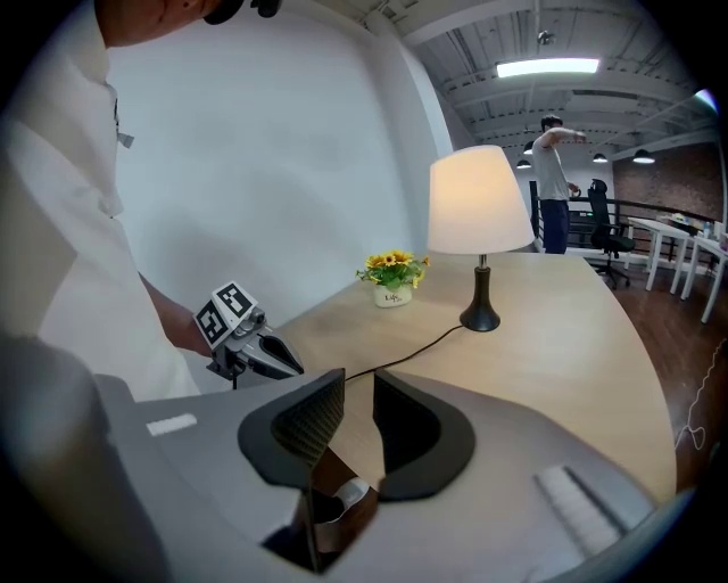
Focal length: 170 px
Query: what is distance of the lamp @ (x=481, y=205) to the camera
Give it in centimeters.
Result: 22.5 cm
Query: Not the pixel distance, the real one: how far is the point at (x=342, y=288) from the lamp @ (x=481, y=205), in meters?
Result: 0.664 m
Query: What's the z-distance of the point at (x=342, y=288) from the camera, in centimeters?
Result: 80.9 cm
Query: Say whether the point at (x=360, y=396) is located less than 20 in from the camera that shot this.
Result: yes
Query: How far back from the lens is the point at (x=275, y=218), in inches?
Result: 21.9 in
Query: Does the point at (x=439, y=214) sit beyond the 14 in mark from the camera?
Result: no
